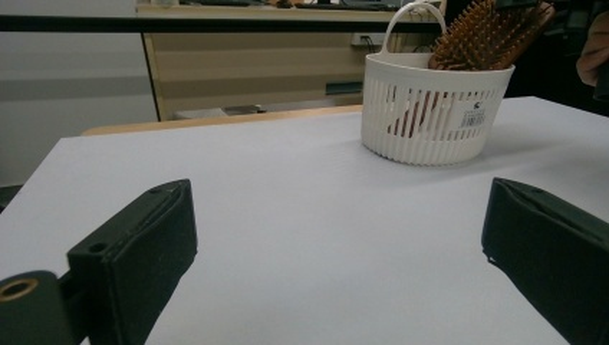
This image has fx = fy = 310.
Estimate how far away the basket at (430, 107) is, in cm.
32.6
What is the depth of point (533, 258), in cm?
7.5
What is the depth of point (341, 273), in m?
0.202
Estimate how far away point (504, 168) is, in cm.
34.1
